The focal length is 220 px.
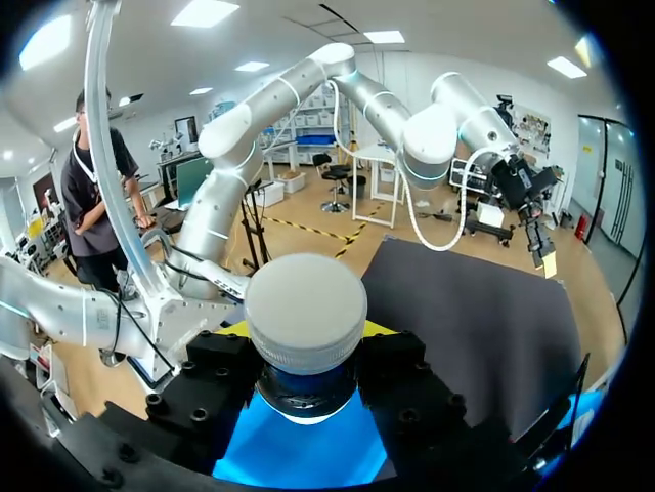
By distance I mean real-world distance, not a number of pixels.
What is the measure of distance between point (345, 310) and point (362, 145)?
4.447 metres

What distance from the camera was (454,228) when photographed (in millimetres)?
2155

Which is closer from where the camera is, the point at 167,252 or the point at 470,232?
the point at 167,252

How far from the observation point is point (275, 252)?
193.5 cm

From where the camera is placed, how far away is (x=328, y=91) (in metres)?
3.548

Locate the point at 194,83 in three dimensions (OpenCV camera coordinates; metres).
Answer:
(-2.966, -3.846, 3.655)

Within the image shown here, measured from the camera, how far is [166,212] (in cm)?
92.4

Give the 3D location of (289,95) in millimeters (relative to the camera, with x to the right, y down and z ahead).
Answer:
(-63, -341, 429)

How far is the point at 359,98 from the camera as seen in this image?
0.445m

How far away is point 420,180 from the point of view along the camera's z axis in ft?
1.285

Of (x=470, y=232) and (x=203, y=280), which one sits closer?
(x=203, y=280)

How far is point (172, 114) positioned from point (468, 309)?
652.5cm

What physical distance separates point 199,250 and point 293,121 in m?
4.611

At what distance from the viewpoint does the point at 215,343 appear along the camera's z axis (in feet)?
0.248

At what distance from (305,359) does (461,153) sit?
413.5cm

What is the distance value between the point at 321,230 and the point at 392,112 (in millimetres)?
1819

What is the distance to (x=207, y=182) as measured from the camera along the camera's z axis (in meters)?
0.460

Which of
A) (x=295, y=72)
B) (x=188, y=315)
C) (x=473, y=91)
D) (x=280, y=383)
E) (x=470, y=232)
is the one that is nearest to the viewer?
(x=280, y=383)

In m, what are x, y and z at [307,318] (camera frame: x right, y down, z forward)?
(-0.003, 0.026, 0.069)

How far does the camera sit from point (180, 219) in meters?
0.854

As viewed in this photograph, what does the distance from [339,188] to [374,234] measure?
3.901ft

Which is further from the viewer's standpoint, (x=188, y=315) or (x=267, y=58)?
(x=267, y=58)

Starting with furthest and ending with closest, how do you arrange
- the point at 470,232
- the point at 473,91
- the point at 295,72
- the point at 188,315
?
1. the point at 470,232
2. the point at 295,72
3. the point at 188,315
4. the point at 473,91
